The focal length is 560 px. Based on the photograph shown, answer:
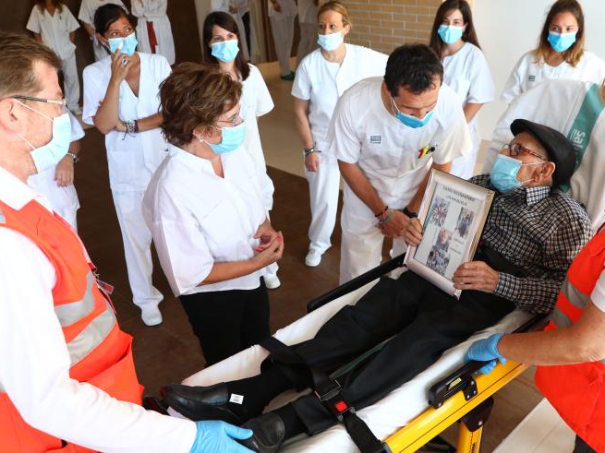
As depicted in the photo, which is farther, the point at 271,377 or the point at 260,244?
the point at 260,244

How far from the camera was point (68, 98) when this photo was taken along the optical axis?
831 cm

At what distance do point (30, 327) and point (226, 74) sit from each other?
131 centimetres

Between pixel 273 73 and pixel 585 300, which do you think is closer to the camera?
pixel 585 300

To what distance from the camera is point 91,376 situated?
1428mm

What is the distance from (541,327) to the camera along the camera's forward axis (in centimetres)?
219

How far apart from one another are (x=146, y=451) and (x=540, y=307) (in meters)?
1.56

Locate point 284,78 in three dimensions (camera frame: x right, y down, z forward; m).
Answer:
(-0.31, -2.64, 10.01)

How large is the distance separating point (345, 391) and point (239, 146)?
3.44 ft

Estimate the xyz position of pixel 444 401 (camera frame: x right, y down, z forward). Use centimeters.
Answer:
(48, 59, 187)

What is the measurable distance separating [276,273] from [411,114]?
5.87 ft

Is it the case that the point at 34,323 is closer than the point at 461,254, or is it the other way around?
the point at 34,323

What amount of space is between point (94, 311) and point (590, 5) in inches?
177

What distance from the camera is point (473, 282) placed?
2.15 m

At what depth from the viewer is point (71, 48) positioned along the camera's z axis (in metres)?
8.03

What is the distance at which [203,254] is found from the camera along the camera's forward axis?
6.95 feet

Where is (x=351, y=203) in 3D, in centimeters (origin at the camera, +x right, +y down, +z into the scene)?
(28, -13, 318)

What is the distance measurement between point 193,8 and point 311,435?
9089 mm

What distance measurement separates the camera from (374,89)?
9.35ft

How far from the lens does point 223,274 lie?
7.15 feet

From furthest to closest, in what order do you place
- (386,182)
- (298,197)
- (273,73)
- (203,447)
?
1. (273,73)
2. (298,197)
3. (386,182)
4. (203,447)

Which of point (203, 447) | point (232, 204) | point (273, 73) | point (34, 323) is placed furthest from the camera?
point (273, 73)

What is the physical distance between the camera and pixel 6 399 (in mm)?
1320
